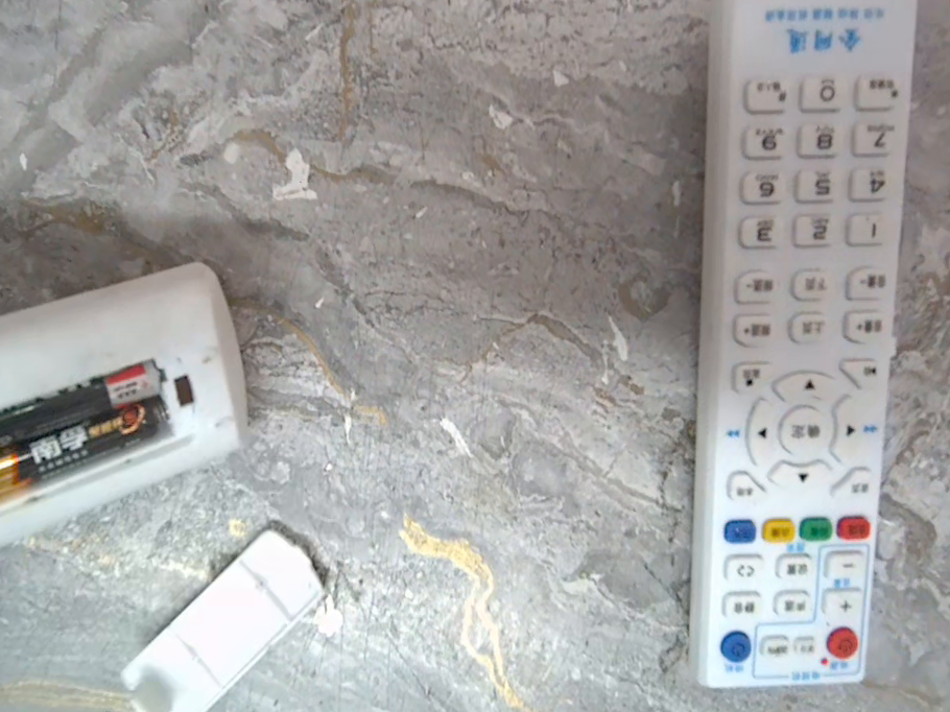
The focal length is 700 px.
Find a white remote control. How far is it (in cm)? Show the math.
Pixel: (811, 26)
Edge pixels: (701, 320), (892, 331)
Size in pixels = √((892 − 701)² + (331 − 320)²) = 191 px
Actual size ≈ 5.0 cm
Depth = focal length × actual size ÷ size in pixels = 700 × 5.0 ÷ 191 = 18.3 cm
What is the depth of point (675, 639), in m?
0.217
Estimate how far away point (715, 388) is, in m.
0.190
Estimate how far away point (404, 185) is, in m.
0.200
